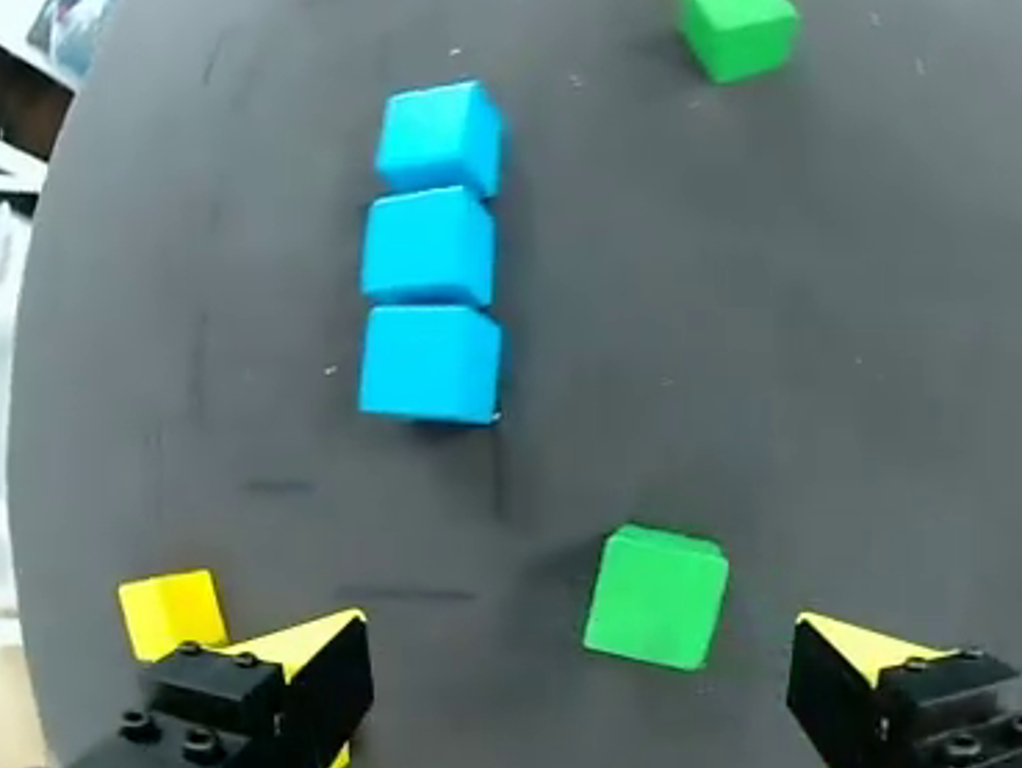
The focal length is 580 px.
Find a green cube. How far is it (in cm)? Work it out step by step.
Pixel: (657, 597)
Edges: (593, 584), (721, 611)
Apparent size = √((721 − 593)² + (611 − 584)²) = 131 px
True size ≈ 3.2 cm
Distance from the camera = focal length × true size / apparent size = 580 × 3.2 / 131 = 14.2 cm
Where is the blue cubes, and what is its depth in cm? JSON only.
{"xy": [427, 245], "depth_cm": 15.6}
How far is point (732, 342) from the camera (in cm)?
16.7
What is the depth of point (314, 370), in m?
0.192
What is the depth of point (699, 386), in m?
0.167
